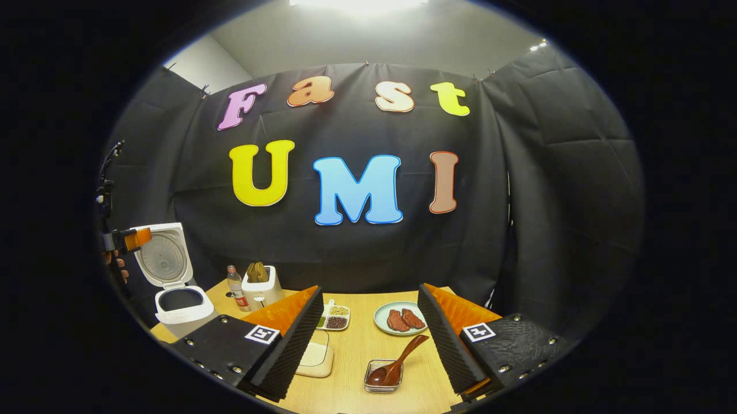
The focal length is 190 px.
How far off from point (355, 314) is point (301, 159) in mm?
726

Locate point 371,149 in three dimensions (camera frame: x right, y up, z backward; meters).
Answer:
(0.004, 0.291, -0.756)

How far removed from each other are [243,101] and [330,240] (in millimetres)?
963

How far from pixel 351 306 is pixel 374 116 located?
3.031 ft

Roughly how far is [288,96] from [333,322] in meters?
1.139

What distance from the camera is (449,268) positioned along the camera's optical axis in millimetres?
789

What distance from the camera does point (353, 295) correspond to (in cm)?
70.7

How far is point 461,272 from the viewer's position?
78.6 centimetres

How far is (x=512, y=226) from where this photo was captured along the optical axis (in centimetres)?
73.9

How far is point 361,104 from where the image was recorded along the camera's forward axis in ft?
2.482

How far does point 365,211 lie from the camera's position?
0.755 metres

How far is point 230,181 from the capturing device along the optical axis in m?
0.681

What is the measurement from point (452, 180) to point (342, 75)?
0.860 metres

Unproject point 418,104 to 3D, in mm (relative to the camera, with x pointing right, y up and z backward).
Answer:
(245, 608, -787)

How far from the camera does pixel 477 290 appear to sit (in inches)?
29.46

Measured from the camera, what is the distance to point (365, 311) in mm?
589

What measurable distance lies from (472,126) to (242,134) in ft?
3.922

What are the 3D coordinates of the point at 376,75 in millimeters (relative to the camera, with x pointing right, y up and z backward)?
(34, 843, -774)
